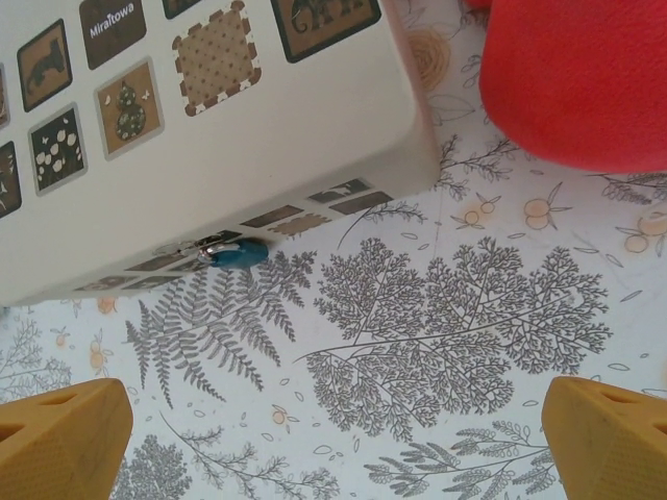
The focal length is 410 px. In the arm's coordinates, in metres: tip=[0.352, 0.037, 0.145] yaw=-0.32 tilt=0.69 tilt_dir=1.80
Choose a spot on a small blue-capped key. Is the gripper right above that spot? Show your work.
Small blue-capped key: at (236, 253)
Where the gripper would land: (436, 340)
Gap right in the picture ≈ -0.099 m
Gap up in the picture ≈ 0.046 m
Picture right, in the arm's axes = (cos(yaw), sin(yaw)) = (cos(-0.32), sin(-0.32)) = (0.949, -0.315)
Picture up, in the arm's axes = (-sin(yaw), cos(yaw)) = (0.315, 0.949)
Move = gap right * picture right + gap up * picture up = -0.099 * (0.949, -0.315) + 0.046 * (0.315, 0.949) = (-0.079, 0.075) m
New position = tip + move = (0.352, 0.037) + (-0.079, 0.075) = (0.273, 0.112) m
Length of the move = sqrt((-0.079)^2 + 0.075^2) = 0.109 m
Lined up (within 0.02 m)? 0.109 >= 0.02, so no
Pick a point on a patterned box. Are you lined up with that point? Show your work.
Patterned box: at (208, 156)
Where the gripper would land: (436, 340)
Gap right in the picture ≈ -0.074 m
Gap up in the picture ≈ 0.082 m
Picture right, in the arm's axes = (cos(yaw), sin(yaw)) = (cos(-0.32), sin(-0.32)) = (0.949, -0.315)
Picture up, in the arm's axes = (-sin(yaw), cos(yaw)) = (0.315, 0.949)
Move = gap right * picture right + gap up * picture up = -0.074 * (0.949, -0.315) + 0.082 * (0.315, 0.949) = (-0.044, 0.101) m
New position = tip + move = (0.352, 0.037) + (-0.044, 0.101) = (0.308, 0.138) m
Length of the move = sqrt((-0.044)^2 + 0.101^2) = 0.110 m
Lined up (within 0.02 m)? 0.110 >= 0.02, so no
